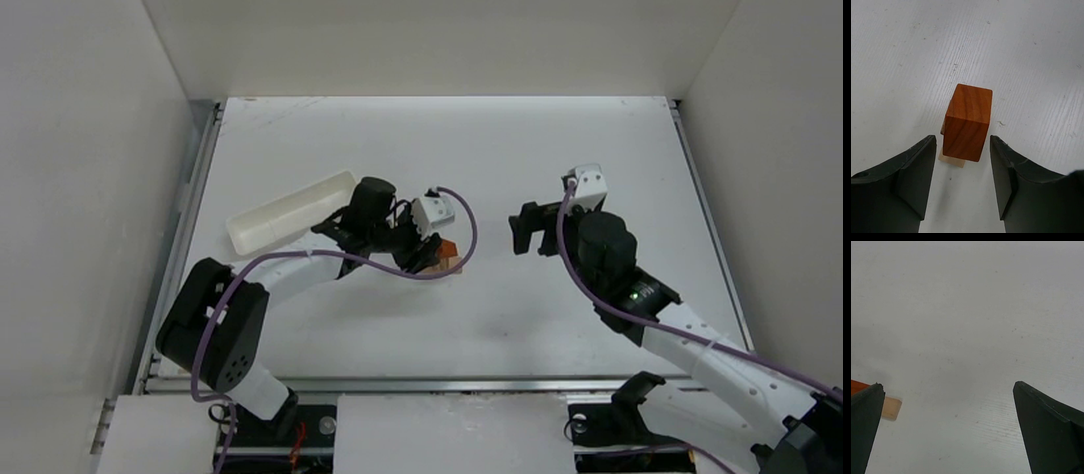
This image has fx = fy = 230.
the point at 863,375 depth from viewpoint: 37.8 cm
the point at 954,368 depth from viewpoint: 37.1 cm
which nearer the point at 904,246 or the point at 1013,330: the point at 1013,330
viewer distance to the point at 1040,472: 10.5 cm
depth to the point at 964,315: 41.6 cm
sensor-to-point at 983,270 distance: 46.0 cm
